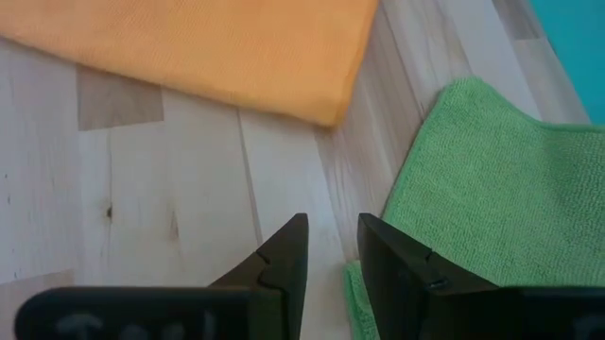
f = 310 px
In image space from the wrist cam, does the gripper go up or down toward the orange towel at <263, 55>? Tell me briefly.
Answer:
Head up to aim at the orange towel at <263, 55>.
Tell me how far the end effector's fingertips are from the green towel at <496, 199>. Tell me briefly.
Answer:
Approximately 5.5 inches.
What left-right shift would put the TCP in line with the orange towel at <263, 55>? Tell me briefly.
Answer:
It comes to 1.4 inches left.
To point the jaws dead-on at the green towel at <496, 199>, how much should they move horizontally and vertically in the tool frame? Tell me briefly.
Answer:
Move 4.4 inches right and 1.1 inches down.
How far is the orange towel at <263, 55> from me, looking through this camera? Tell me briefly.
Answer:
The orange towel at <263, 55> sits about 7.7 inches away.
